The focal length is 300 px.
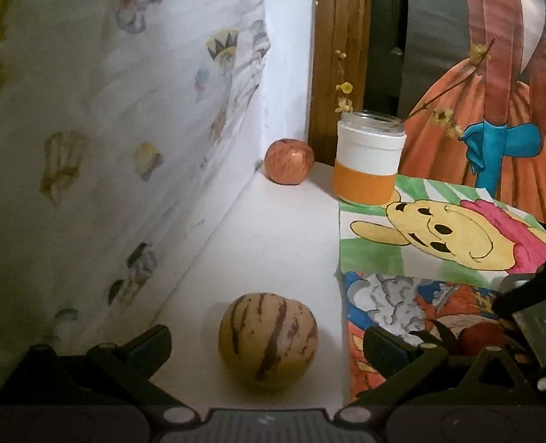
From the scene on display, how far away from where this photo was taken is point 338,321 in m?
0.191

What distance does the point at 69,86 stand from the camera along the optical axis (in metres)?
0.065

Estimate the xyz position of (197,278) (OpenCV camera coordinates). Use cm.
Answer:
(-5.7, 4.2, 21.8)

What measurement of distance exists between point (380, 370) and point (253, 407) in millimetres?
71

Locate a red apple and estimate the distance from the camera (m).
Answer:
(289, 161), 0.371 m

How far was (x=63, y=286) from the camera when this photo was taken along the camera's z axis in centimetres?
8.0

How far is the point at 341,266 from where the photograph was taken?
9.67 inches

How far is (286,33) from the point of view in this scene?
0.369 meters

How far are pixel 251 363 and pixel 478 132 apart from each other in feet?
2.322

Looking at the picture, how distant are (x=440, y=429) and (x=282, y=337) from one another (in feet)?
0.289

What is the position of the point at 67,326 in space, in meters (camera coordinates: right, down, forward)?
(-0.072, 0.035, 0.082)

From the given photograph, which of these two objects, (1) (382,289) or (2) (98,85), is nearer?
(2) (98,85)

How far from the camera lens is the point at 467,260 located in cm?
26.9

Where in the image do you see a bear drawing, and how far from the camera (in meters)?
[443,234], 0.313 meters

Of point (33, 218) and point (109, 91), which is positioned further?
point (109, 91)

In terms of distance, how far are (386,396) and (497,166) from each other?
2.482 feet

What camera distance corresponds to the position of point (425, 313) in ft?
0.651

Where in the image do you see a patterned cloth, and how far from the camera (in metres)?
(82, 157), 0.083 metres

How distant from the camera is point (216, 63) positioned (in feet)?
0.508
